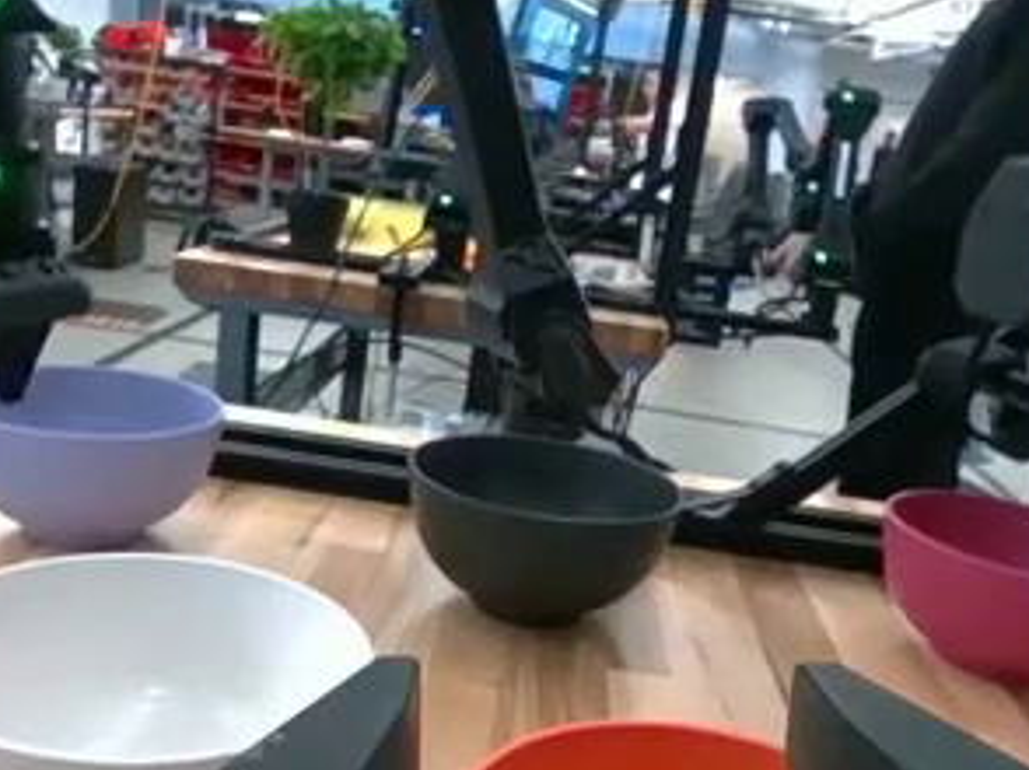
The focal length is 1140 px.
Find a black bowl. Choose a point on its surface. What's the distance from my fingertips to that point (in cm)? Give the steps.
Where the fingertips would meet: pixel (627, 719), depth ≈ 11.0 cm
Black bowl: pixel (533, 565), depth ≈ 56.6 cm
Ahead = object depth - fingertip depth = 56.6 - 11.0 = 45.6 cm
Right of the fingertips ≈ -0.4 cm
Down from the fingertips ≈ 0.3 cm
Straight-line distance = sqrt(ahead^2 + right^2 + down^2) = sqrt(45.6^2 + (-0.4)^2 + 0.3^2) = 45.6 cm
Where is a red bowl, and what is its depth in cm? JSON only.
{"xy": [1023, 586], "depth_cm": 58.1}
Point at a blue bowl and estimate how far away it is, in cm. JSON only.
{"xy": [82, 456], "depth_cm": 58.0}
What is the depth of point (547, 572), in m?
0.57
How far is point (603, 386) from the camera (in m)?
0.73
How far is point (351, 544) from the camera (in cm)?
69.3
